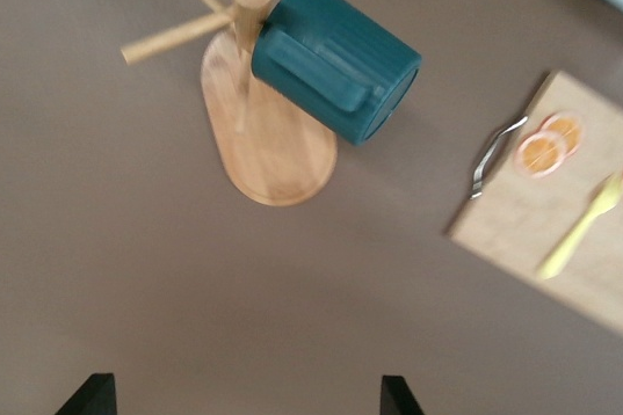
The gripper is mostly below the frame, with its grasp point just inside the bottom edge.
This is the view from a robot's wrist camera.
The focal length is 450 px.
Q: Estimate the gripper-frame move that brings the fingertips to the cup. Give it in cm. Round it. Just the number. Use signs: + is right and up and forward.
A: 5, 16, 12
